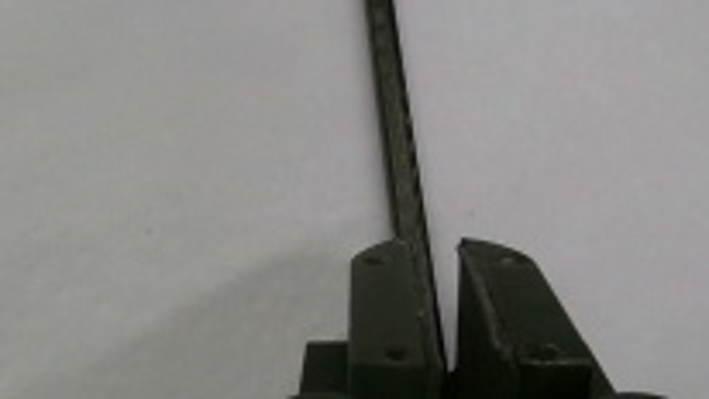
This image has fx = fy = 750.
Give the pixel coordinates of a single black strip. x=387, y=73
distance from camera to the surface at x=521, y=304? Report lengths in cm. 8.2 cm
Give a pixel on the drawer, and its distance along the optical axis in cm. Not in view
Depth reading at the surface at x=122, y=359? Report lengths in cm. 10.8 cm
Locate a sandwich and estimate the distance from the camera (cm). Can't see any sandwich
